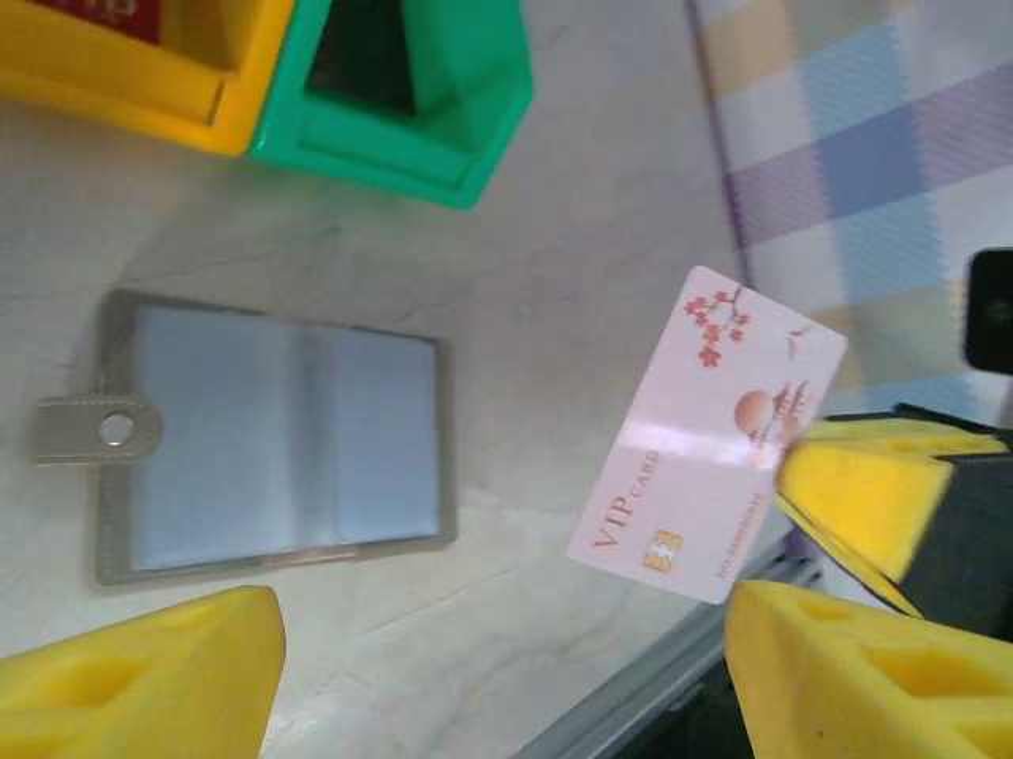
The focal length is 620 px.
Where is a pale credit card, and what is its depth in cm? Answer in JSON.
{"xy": [739, 370], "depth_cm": 16.9}
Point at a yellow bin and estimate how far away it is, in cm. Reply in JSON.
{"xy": [192, 87], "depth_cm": 21.4}
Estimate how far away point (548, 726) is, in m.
0.347
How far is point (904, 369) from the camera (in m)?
0.609
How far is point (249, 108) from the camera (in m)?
0.228
